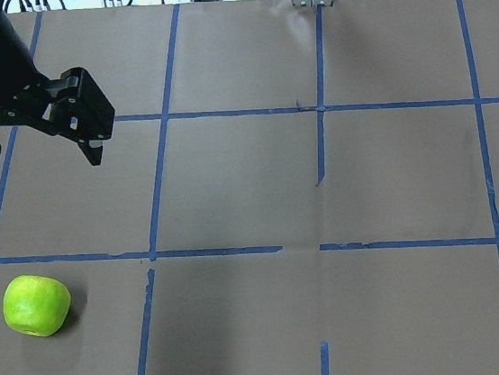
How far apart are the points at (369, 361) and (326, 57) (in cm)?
51.1
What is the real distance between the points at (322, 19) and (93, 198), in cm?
47.4
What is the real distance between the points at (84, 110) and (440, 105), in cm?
63.5
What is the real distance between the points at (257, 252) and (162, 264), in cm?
13.5
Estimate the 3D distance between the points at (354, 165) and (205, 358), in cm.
35.5
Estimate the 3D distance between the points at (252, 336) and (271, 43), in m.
0.502
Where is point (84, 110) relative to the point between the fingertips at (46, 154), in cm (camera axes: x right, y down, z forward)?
6.3, -2.0, -8.2
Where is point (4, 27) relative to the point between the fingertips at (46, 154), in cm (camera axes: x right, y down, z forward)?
3.2, -6.1, -14.2
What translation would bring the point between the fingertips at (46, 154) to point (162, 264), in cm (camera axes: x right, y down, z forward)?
2.6, 10.1, 33.0
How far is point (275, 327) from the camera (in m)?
0.838
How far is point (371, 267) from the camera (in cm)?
86.6
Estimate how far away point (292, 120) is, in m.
0.978
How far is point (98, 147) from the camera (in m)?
0.534
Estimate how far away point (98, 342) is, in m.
0.844
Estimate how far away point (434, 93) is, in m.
0.984
